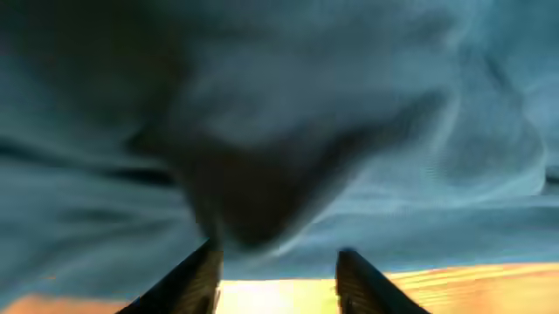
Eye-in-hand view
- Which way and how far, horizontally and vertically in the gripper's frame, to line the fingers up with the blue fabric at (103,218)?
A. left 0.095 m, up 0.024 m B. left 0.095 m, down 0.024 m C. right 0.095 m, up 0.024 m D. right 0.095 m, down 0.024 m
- B. left 0.095 m, down 0.024 m
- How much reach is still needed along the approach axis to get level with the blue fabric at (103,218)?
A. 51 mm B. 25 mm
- A. 51 mm
